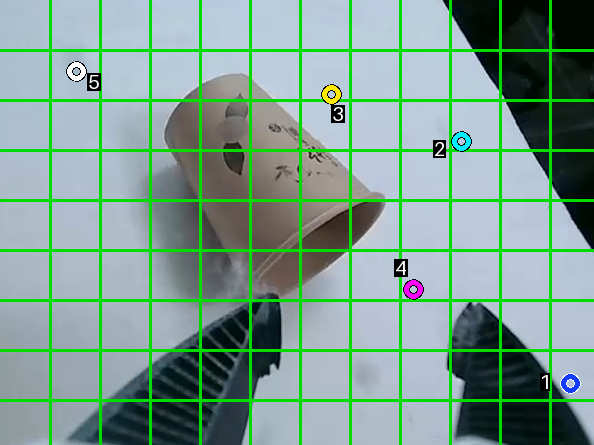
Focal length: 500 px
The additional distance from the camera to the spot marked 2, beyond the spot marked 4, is 7 cm.
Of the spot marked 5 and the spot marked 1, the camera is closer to the spot marked 5.
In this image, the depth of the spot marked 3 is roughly 30 cm.
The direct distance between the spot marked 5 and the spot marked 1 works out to 31 cm.
